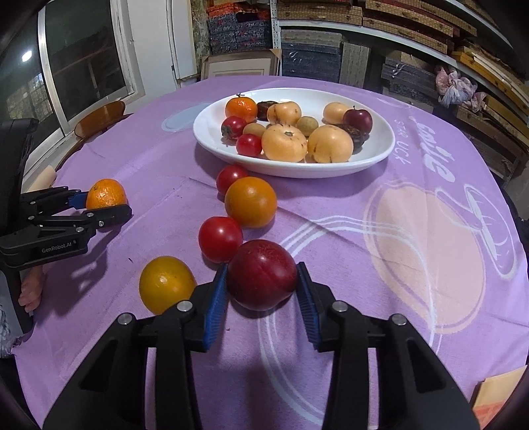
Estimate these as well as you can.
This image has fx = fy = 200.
Pushing the dark red plum to the white oval dish at (298, 172) moves it, in depth from the camera, farther
The vertical direction in the picture that takes the white oval dish at (298, 172) to the dark red plum is down.
Centring the yellow-orange citrus horizontally in the photo means moving it to the right.
Looking at the image, the red tomato at (221, 239) is positioned relative to the white oval dish at (298, 172) in this vertical direction: down.
